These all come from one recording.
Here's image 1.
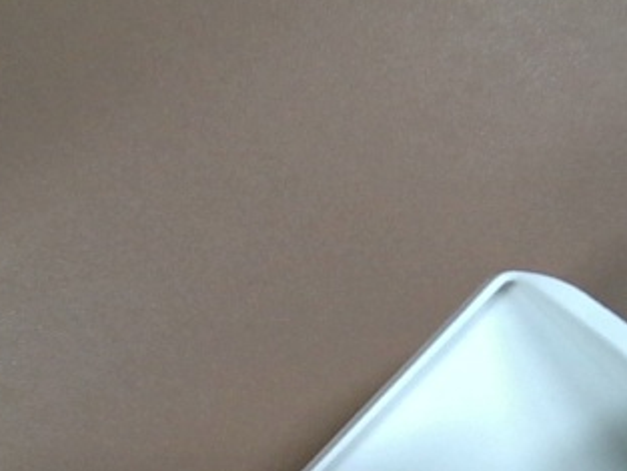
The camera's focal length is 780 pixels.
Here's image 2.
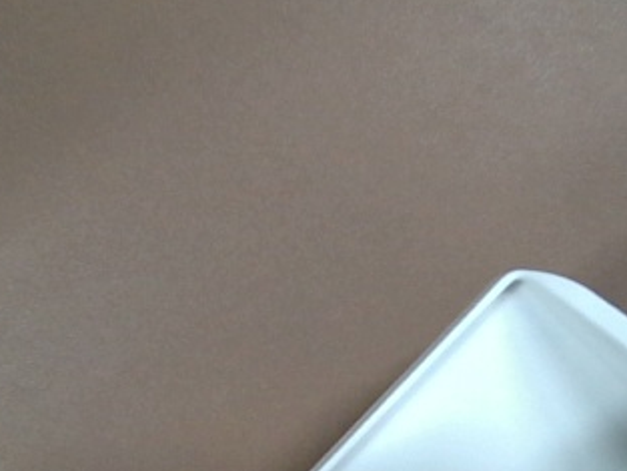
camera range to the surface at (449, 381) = 8 in
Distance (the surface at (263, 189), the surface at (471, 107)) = 3 in
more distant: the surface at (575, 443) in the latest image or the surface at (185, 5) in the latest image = the surface at (185, 5) in the latest image
